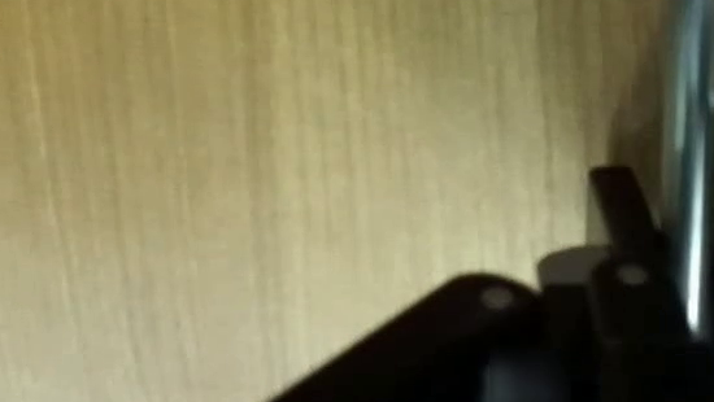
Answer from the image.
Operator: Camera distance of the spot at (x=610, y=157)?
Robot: 21.6 centimetres.
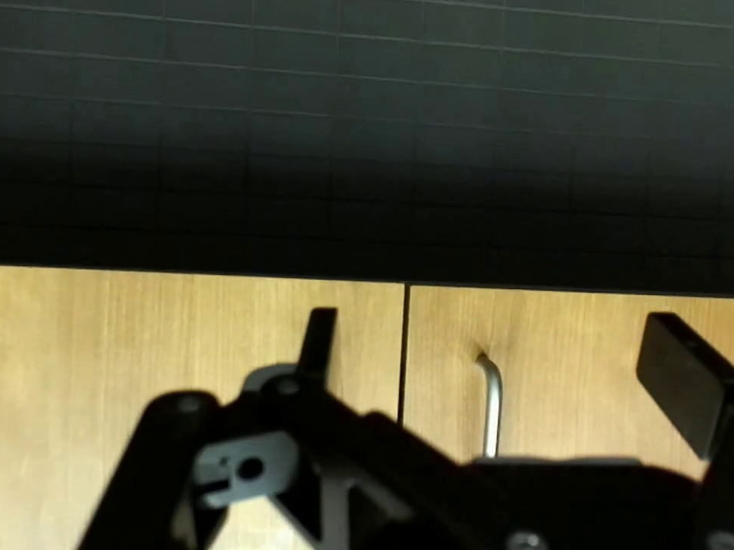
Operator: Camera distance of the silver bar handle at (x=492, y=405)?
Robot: 35.4 centimetres.
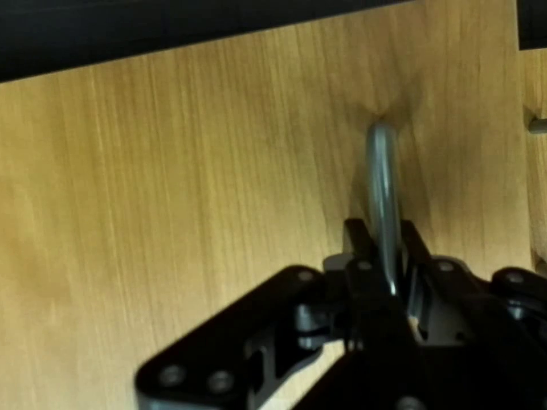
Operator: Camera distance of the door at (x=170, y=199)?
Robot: 21.3 centimetres.
